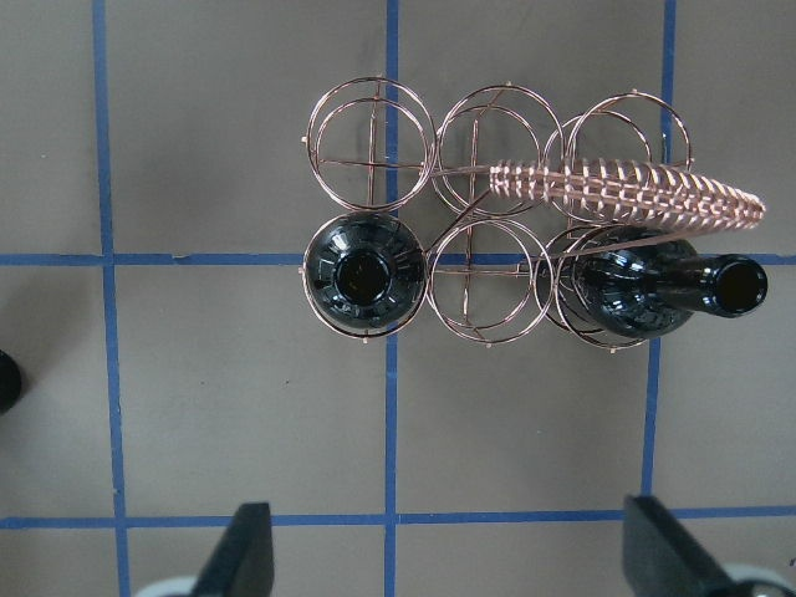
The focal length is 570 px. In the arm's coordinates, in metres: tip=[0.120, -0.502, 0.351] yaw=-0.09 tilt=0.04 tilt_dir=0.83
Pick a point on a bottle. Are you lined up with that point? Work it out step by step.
Bottle: pixel (639, 291)
Where the gripper would land: (405, 341)
Gap right in the picture ≈ 0.131 m
Gap up in the picture ≈ 0.050 m
Picture right, in the arm's axes = (cos(yaw), sin(yaw)) = (cos(-0.09), sin(-0.09)) = (0.996, -0.090)
Picture up, in the arm's axes = (-sin(yaw), cos(yaw)) = (0.090, 0.996)
Move = gap right × picture right + gap up × picture up = 0.131 × (0.996, -0.090) + 0.050 × (0.090, 0.996) = (0.135, 0.038) m
Goal = tip + move = (0.120, -0.502) + (0.135, 0.038) = (0.255, -0.464) m
Distance to move = √(0.135² + 0.038²) = 0.140 m
Lined up (within 0.02 m)? 0.140 ≥ 0.02, so no
